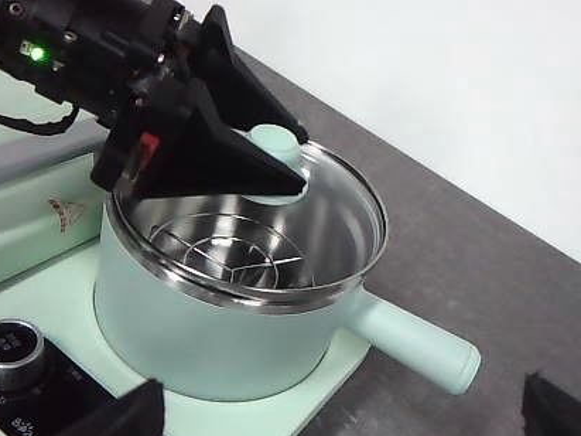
In image coordinates, the lid located at [361, 211] lies on the following side of the gripper: right.
Looking at the image, the lid located at [361, 211] is positioned relative to the small steamer located at [211, 333] in this vertical direction: up.
Horizontal side of the fingertips where the small steamer located at [211, 333] appears: left
